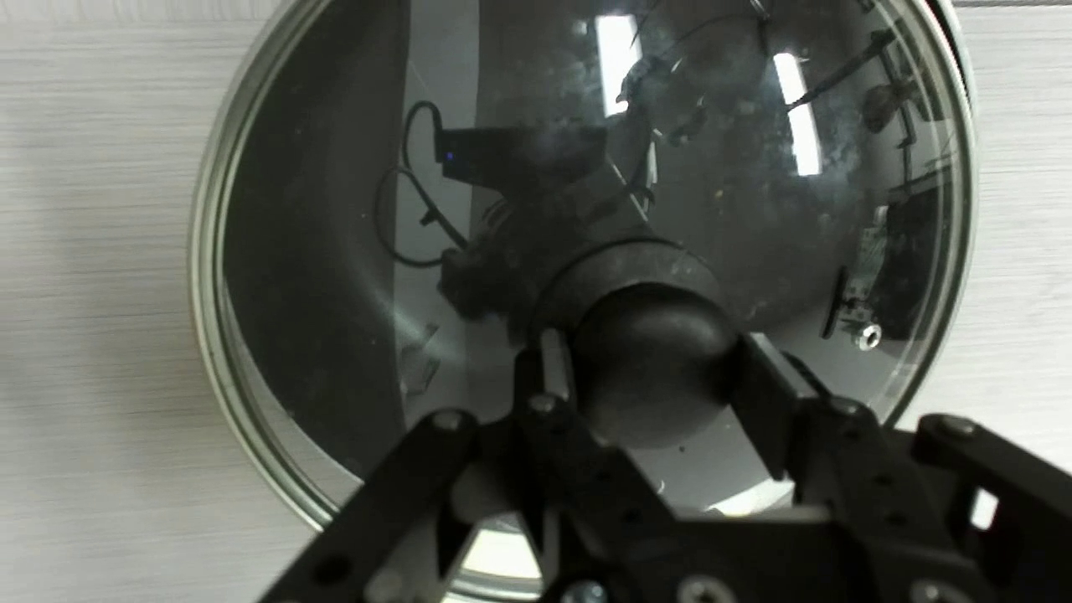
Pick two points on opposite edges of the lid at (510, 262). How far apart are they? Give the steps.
True size ≈ 26.3 cm
Edges: (193, 262), (965, 262)
Apparent size = 965 − 193 = 772 px
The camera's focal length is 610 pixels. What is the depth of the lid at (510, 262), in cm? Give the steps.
Depth = focal length × true size / apparent size = 610 × 26.3 / 772 = 20.8 cm
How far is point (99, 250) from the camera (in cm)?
28.9
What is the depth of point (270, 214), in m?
0.191
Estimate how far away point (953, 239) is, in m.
0.221
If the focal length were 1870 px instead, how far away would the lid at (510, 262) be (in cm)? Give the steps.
Depth = focal length × true size / apparent size = 1870 × 26.3 / 772 = 63.7 cm
